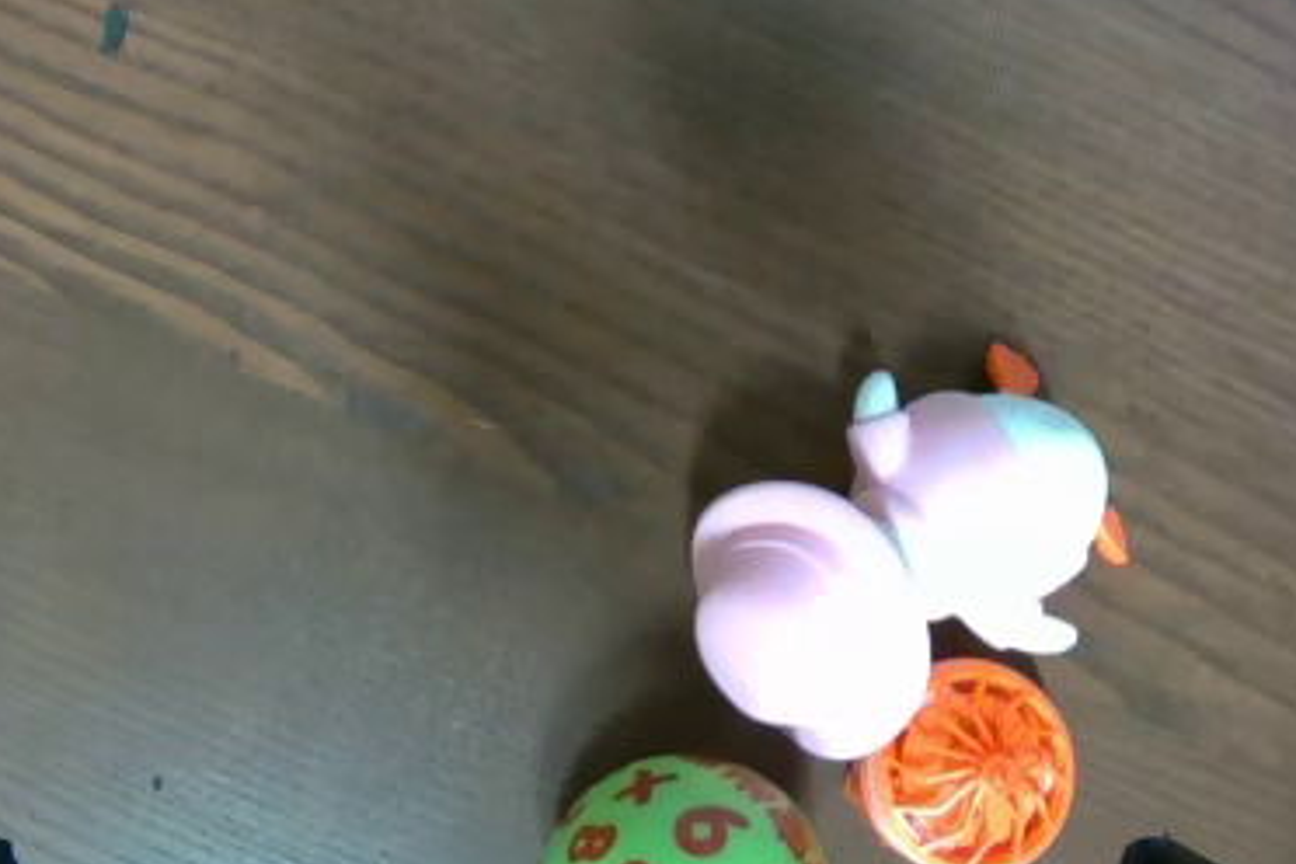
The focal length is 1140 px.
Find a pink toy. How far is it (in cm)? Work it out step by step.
Location: (959, 538)
Edge pixels: (703, 652), (1097, 444)
Size in the image = sqrt((1097 - 703)**2 + (652 - 444)**2) = 446 px
Actual size ~ 10.1 cm
Depth = focal length * actual size / size in the image = 1140 * 10.1 / 446 = 25.8 cm
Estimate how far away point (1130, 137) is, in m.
0.322
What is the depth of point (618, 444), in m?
0.298
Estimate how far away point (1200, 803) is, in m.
0.298
